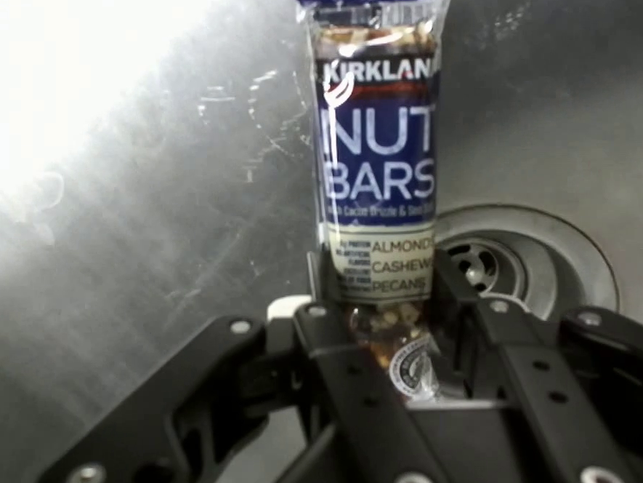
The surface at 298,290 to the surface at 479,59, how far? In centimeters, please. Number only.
12.3

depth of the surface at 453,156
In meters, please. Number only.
0.217

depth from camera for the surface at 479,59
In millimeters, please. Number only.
200

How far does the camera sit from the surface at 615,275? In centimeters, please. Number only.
24.0

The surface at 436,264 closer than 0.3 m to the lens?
Yep.

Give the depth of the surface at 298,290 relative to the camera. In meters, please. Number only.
0.246

